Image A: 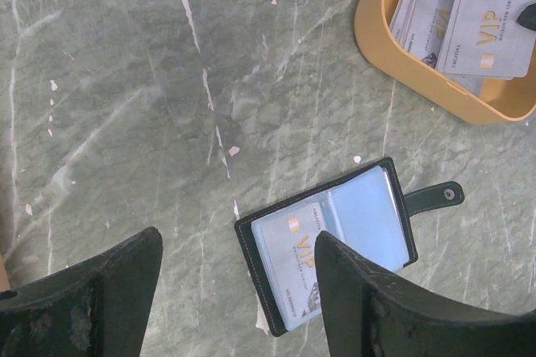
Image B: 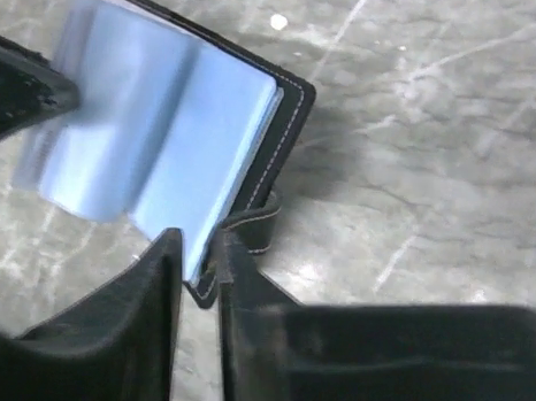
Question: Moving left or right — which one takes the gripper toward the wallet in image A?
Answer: right

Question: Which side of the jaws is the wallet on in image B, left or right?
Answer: left

